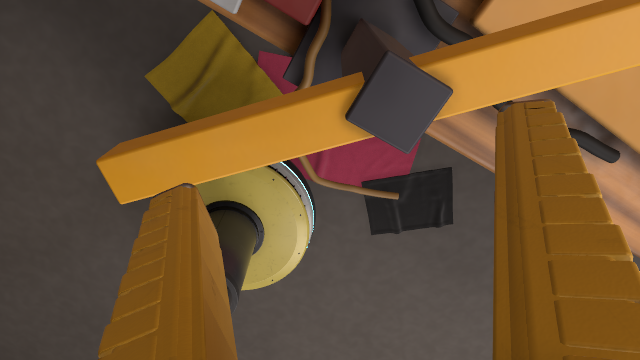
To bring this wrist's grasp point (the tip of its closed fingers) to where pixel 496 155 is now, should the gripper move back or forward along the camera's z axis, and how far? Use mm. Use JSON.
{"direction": "back", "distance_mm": 48}

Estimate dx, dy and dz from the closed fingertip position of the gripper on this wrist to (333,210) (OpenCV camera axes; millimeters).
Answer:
(36, 108, 1234)

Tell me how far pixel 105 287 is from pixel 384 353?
1163mm

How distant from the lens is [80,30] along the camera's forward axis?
1.17 m

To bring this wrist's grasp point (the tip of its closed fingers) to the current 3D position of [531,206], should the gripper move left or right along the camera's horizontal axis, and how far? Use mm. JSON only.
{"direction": "right", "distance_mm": 37}

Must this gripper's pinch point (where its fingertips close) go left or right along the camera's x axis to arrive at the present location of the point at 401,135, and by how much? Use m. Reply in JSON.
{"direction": "right", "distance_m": 0.031}

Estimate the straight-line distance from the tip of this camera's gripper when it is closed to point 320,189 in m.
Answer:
1.20

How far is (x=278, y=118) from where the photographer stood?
0.694 feet

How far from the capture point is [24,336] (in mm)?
1723

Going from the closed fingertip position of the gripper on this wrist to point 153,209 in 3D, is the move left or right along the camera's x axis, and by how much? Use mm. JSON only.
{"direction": "left", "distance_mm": 73}

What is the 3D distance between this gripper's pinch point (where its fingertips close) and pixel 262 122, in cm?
6.7

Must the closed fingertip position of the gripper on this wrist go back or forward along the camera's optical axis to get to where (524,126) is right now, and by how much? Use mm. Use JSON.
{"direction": "back", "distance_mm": 40}

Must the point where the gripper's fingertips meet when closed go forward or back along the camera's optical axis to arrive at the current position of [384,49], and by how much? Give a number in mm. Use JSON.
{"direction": "forward", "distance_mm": 29}

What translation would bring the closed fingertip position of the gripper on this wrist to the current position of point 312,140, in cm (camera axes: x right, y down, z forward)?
(-1.5, -1.9, 4.8)

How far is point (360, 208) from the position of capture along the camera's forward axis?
4.577ft

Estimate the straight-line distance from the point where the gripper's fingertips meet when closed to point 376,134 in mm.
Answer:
49

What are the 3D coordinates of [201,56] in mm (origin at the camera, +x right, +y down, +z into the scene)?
(-349, -364, 1187)

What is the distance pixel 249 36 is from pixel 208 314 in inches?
46.02

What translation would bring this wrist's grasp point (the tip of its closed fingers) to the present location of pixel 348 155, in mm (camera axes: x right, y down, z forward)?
(82, -77, 1139)

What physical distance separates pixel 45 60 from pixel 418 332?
1.62m
